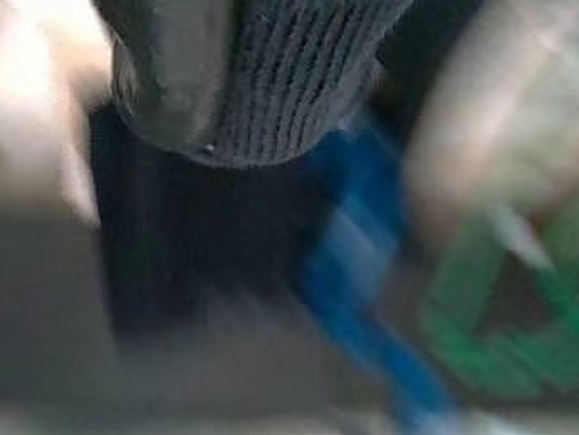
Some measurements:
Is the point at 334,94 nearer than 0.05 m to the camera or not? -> no
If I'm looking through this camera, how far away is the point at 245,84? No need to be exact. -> It's roughly 0.07 m from the lens.
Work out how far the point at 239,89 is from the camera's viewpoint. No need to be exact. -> About 0.07 m from the camera.
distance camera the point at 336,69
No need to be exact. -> About 0.07 m from the camera.
